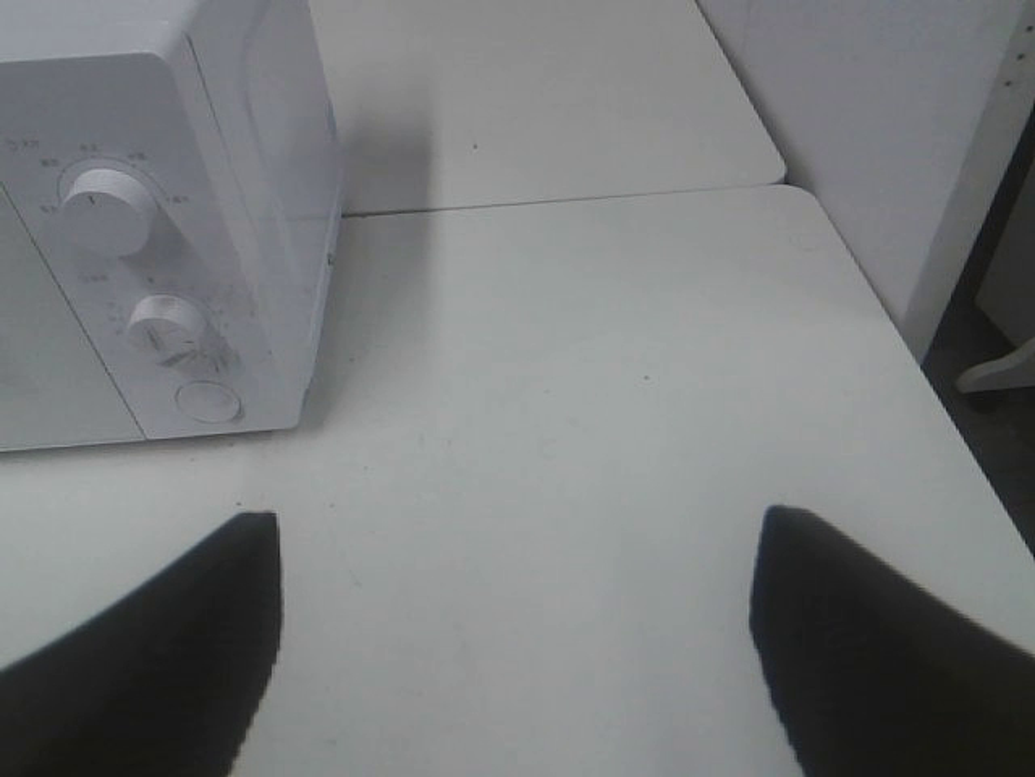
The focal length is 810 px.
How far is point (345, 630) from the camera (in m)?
0.42
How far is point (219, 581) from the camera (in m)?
0.10
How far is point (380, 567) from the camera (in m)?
0.44
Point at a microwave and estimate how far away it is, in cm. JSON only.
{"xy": [170, 149], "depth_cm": 36.1}
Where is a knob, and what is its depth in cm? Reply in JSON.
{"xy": [109, 209], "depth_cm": 36.0}
